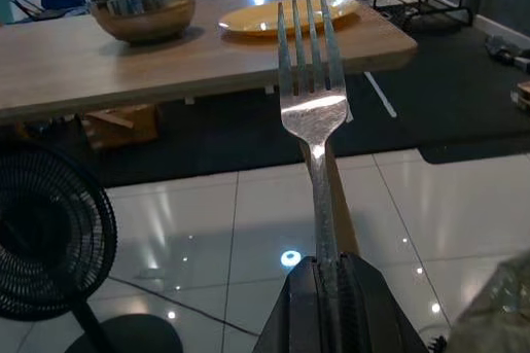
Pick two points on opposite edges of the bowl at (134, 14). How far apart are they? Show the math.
Real size ≈ 14.6 cm
Edges: (97, 21), (194, 5)
Apparent size = √((194 − 97)² + (21 − 5)²) = 98 px
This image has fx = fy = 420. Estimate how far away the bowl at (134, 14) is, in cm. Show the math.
Distance = focal length × real size / apparent size = 420 × 14.6 / 98 = 62.6 cm
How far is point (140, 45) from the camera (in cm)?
63.0
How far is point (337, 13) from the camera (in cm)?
56.7
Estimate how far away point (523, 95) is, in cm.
176.2
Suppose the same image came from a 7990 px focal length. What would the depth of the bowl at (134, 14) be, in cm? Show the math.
Distance = focal length × real size / apparent size = 7990 × 14.6 / 98 = 1190.3 cm
